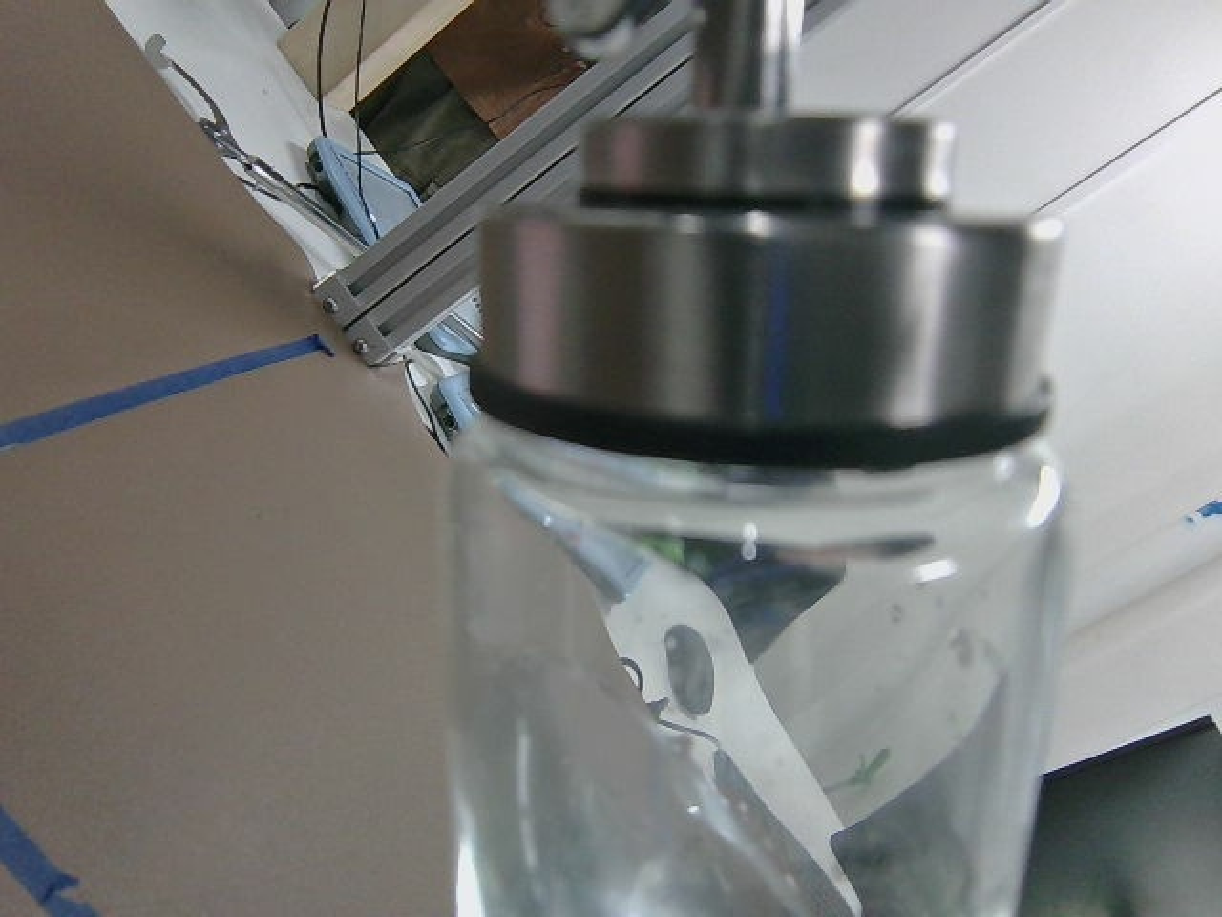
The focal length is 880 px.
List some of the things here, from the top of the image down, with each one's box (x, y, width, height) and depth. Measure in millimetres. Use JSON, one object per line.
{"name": "aluminum extrusion bar", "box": [315, 0, 378, 365], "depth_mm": 572}
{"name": "metal pliers", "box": [143, 34, 224, 220], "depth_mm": 845}
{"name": "blue tape strip", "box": [0, 336, 334, 115], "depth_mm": 353}
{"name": "blue tape strip", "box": [0, 806, 99, 111], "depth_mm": 246}

